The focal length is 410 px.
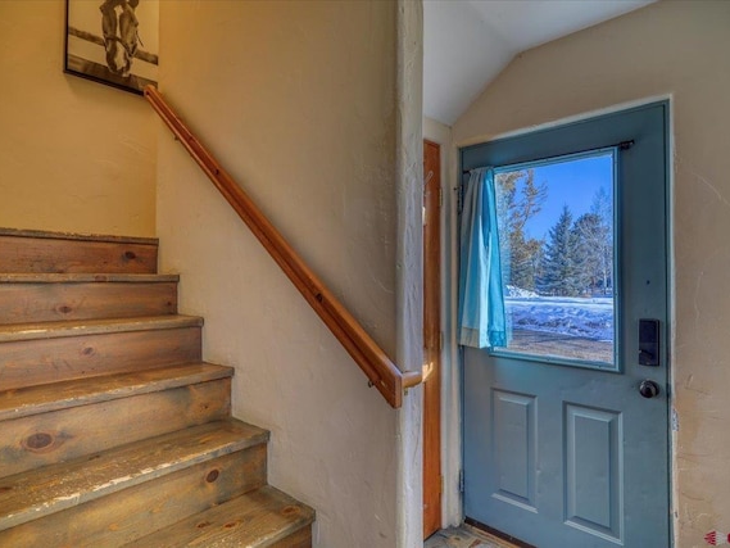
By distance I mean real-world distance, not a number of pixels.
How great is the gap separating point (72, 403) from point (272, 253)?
651 mm

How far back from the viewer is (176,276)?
1.72 meters

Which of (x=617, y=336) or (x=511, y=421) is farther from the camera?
(x=511, y=421)

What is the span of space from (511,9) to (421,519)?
1.86 metres

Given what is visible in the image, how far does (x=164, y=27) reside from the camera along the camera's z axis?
1.80 m

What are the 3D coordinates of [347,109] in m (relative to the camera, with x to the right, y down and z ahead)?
(-0.05, -0.45, 1.12)

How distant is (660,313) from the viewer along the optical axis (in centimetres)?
158

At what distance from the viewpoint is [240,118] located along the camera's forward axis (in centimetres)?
147

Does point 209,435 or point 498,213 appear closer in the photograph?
point 209,435

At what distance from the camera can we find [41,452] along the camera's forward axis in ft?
3.54

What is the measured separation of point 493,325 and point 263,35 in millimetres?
1547

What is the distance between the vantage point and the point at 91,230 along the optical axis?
2255 millimetres

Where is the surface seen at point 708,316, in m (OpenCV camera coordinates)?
(1.24, 0.15, 1.46)

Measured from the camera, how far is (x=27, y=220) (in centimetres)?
204

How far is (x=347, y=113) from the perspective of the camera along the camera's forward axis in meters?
1.12

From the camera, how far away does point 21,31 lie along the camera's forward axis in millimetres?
1971

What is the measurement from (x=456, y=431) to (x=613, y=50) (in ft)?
6.24

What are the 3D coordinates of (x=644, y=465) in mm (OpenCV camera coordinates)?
(1113, 760, 1614)

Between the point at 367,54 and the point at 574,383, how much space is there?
62.3 inches

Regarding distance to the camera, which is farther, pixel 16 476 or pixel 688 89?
pixel 688 89

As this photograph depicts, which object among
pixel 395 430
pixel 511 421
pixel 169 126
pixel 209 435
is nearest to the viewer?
pixel 395 430

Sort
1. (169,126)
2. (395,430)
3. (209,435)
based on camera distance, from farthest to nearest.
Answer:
(169,126), (209,435), (395,430)

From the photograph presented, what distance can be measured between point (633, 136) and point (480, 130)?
68cm
